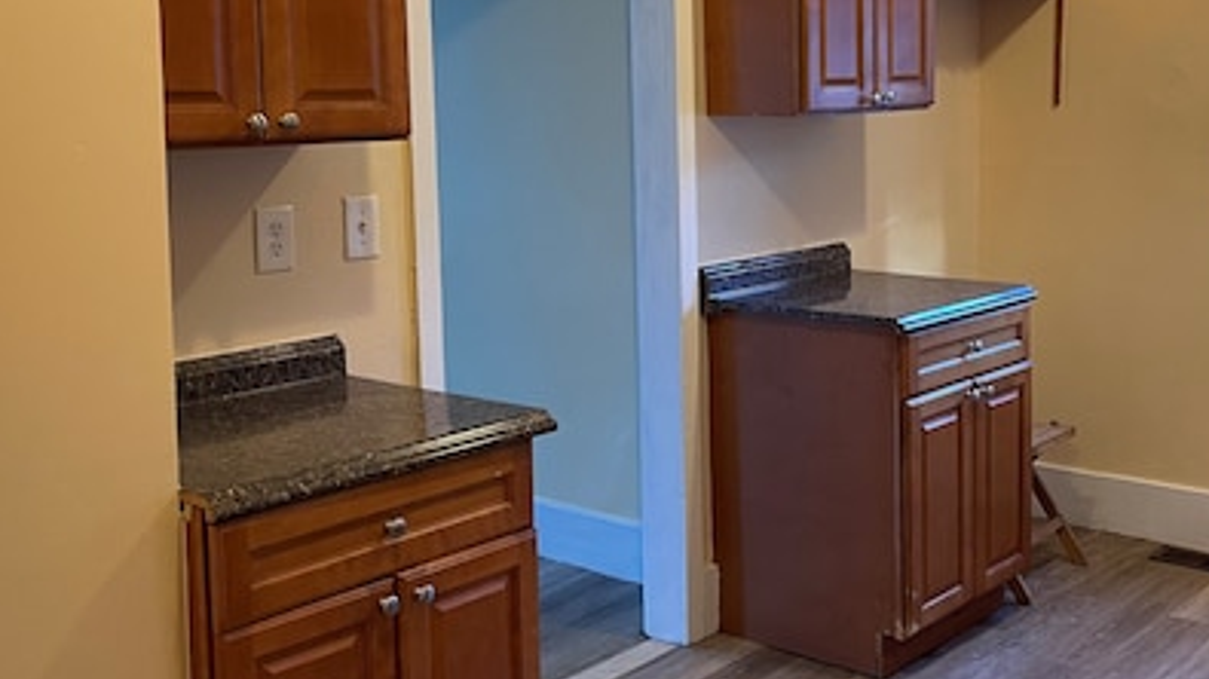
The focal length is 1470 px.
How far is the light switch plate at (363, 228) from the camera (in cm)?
289.5
